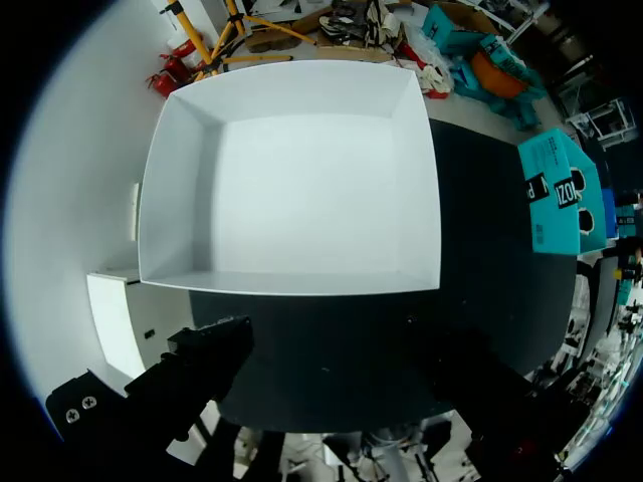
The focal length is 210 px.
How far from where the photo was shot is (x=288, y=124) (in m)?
0.341

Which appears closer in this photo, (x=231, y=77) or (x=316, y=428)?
(x=231, y=77)

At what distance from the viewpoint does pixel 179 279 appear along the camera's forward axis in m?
0.242

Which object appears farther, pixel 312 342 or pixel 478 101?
pixel 478 101

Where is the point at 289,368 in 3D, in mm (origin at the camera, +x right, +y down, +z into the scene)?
(-70, 227, 347)

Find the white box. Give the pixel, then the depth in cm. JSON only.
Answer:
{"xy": [176, 192], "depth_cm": 28.2}

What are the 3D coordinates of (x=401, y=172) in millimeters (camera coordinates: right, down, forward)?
(119, -120, 313)

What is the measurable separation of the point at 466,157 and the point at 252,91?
1.394 feet

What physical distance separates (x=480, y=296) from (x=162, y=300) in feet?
4.317

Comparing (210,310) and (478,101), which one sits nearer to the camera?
(210,310)

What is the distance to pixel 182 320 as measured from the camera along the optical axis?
34.55 inches

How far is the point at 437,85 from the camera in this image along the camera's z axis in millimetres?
978

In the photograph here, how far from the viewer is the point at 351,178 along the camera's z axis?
34.4 cm

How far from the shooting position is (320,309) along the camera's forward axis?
0.345 meters

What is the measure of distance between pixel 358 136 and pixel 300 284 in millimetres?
274

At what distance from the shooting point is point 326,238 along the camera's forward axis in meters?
0.344

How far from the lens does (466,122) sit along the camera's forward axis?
3.369 ft

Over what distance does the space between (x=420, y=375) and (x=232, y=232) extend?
45.9cm
